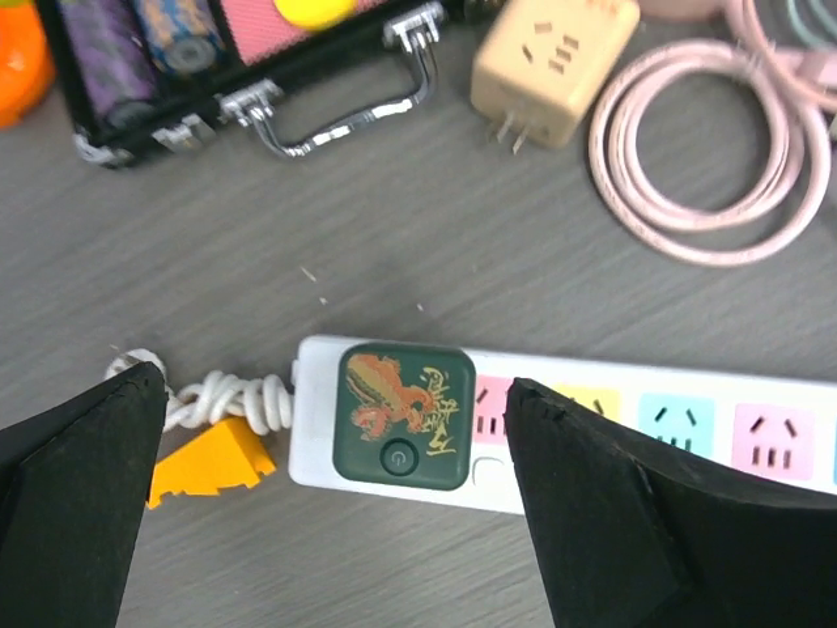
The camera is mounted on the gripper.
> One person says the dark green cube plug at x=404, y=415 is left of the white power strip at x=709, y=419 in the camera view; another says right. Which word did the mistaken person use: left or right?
right
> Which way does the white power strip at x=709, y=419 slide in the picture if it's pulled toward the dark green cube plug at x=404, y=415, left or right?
left
